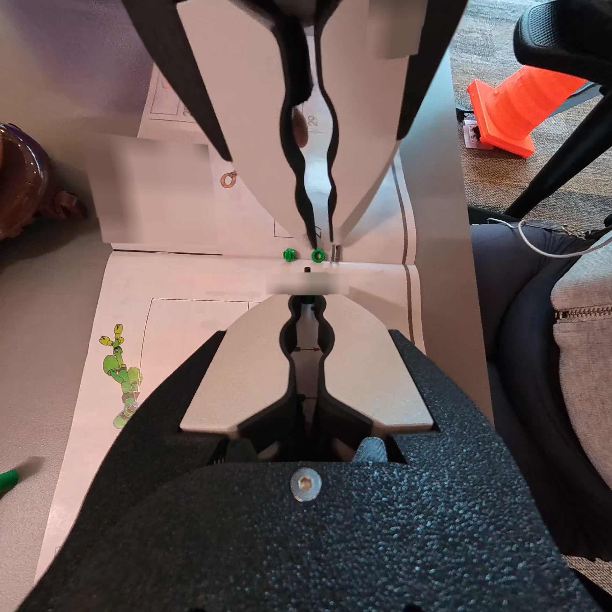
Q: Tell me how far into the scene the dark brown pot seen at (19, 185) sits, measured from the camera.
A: About 124 mm
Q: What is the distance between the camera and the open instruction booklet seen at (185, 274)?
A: About 144 mm
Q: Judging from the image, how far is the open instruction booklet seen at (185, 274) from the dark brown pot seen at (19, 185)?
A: About 84 mm
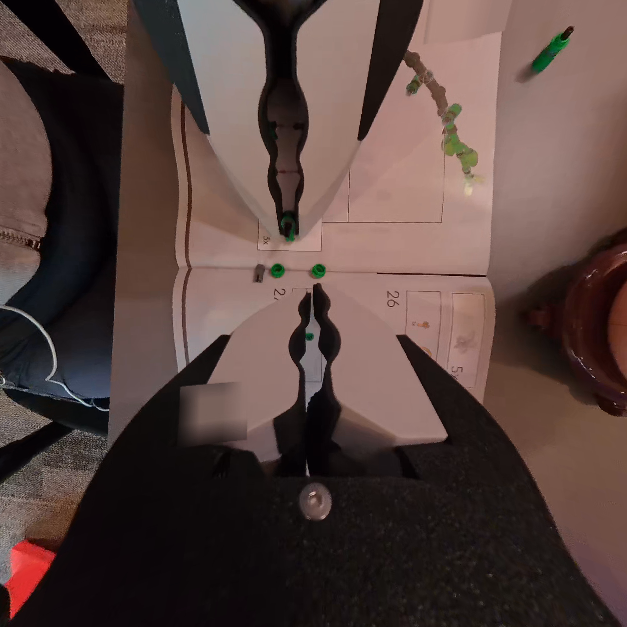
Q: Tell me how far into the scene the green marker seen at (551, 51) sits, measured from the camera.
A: About 132 mm
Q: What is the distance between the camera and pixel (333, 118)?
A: About 107 mm
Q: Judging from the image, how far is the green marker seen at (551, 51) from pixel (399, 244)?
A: About 114 mm
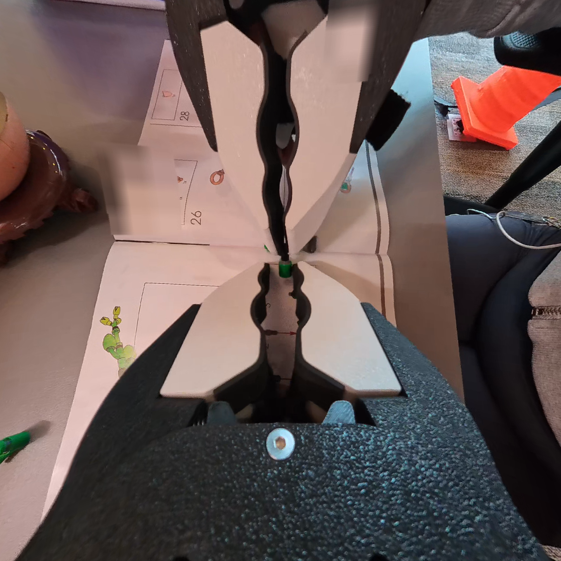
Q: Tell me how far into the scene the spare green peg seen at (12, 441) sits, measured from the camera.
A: About 112 mm
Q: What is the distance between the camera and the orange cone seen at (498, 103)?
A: About 953 mm
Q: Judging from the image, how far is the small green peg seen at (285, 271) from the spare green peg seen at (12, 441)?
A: About 157 mm
